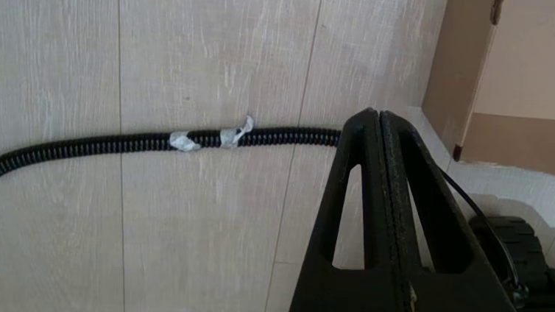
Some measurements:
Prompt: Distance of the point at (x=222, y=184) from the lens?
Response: 62cm

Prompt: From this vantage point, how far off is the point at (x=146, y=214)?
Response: 65cm

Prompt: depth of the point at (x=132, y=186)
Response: 62cm

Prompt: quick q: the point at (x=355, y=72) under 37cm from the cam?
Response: Nope

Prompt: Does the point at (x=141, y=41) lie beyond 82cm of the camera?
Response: Nope

